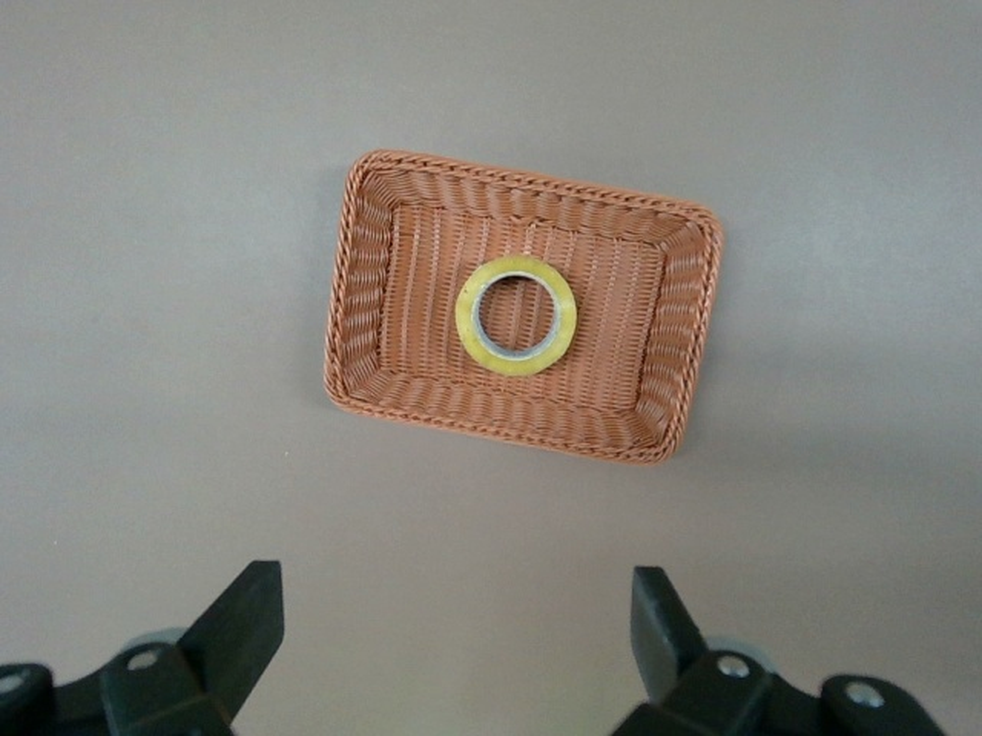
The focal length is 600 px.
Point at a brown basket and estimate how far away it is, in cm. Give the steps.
Location: (424, 218)
Endpoints: (334, 273), (703, 340)
Size in the image = sqrt((703 - 334)^2 + (340 - 273)^2) = 375 px
True size: about 34.3 cm
Distance = focal length * true size / size in the image = 600 * 34.3 / 375 = 54.9 cm
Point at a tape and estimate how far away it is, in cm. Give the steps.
Location: (507, 361)
Endpoints: (456, 315), (576, 315)
Size in the image = 576 - 456 = 120 px
True size: about 11.3 cm
Distance = focal length * true size / size in the image = 600 * 11.3 / 120 = 56.5 cm
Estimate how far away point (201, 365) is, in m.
0.63
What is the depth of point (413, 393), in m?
0.60
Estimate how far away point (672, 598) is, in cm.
13.1
